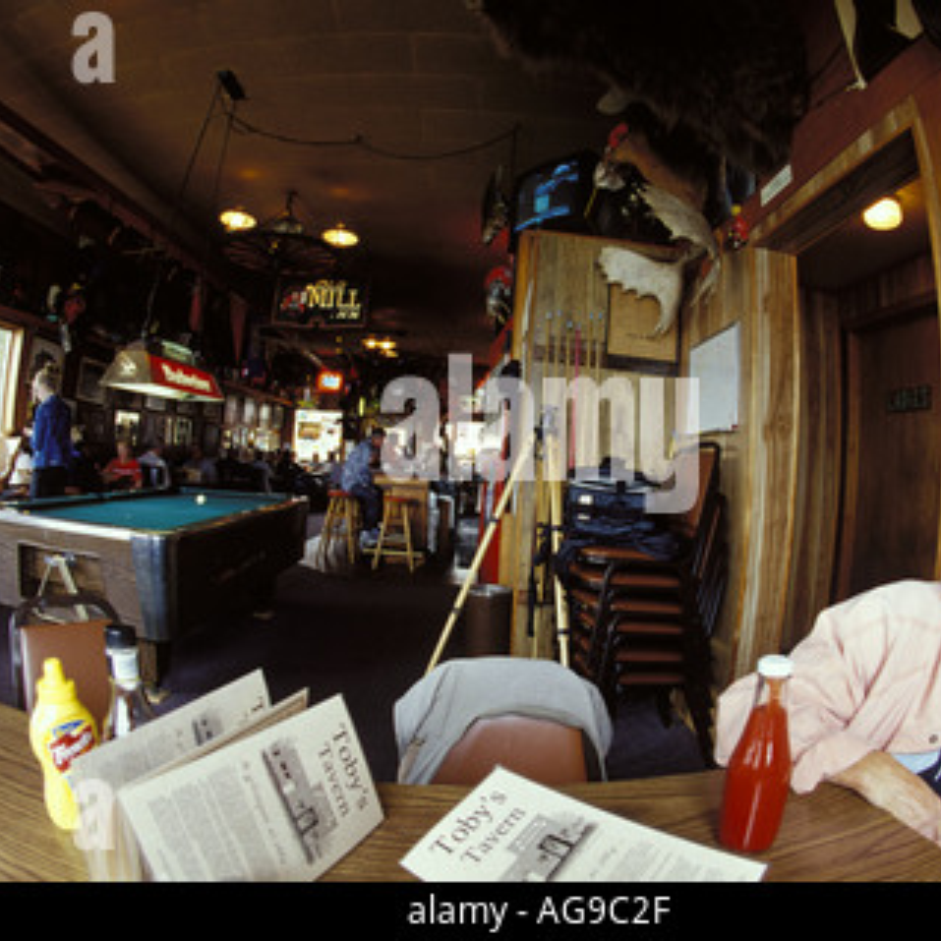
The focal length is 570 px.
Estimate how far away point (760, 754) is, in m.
0.89
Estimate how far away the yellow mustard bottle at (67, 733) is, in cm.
89.4
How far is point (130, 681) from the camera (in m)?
0.90
